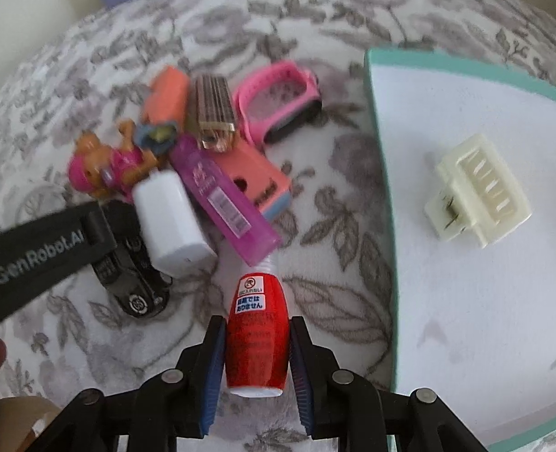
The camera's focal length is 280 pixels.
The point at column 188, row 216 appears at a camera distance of 126 mm.
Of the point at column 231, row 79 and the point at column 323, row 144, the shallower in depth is the point at column 323, row 144.
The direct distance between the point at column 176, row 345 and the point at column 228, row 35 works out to 247 mm.
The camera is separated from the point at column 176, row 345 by 145 mm.
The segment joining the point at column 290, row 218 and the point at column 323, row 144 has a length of 50 mm.
